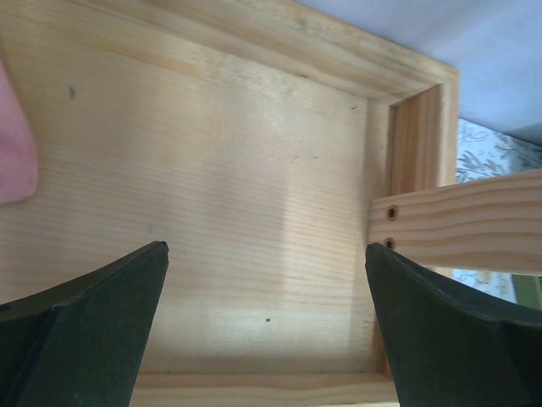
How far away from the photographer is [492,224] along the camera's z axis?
161 mm

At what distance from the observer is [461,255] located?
0.174 m

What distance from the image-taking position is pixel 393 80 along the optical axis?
0.759 ft

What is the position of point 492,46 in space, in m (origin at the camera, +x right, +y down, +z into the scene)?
(0.139, -0.103, 0.206)

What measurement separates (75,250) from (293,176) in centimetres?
13.9

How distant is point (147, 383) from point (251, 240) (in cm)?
9.9

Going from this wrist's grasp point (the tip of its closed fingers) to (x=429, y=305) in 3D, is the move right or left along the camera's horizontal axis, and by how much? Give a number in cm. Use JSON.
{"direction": "right", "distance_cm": 4.8}

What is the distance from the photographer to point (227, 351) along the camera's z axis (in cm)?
20.0

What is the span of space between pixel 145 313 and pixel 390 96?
0.224 m

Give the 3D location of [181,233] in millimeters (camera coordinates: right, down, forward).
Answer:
(-55, 15, 198)

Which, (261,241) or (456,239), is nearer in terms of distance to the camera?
(456,239)

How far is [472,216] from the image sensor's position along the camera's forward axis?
172mm

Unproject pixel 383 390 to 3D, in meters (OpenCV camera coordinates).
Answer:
(0.071, 0.118, 0.211)

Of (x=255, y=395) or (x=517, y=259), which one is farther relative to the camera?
(x=255, y=395)

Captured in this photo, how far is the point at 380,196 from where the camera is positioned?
25.2 centimetres

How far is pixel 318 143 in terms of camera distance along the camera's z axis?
0.777 ft

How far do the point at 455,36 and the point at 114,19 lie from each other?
207 millimetres

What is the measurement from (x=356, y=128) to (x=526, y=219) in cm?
13.2

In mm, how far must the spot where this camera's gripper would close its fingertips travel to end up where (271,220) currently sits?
70

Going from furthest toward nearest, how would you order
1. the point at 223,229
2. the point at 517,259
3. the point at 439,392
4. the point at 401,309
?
the point at 223,229, the point at 517,259, the point at 401,309, the point at 439,392

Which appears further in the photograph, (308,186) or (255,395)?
(308,186)

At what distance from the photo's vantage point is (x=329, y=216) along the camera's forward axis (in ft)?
0.770

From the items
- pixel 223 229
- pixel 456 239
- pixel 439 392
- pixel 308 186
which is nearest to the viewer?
pixel 439 392

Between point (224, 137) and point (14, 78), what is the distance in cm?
11.5

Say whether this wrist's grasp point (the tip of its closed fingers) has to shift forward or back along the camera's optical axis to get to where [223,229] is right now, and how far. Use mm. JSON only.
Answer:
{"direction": "forward", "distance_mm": 58}

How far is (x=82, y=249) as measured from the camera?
17.8 cm

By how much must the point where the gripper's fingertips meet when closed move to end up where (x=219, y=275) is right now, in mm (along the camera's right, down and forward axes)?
(-29, 23, 54)
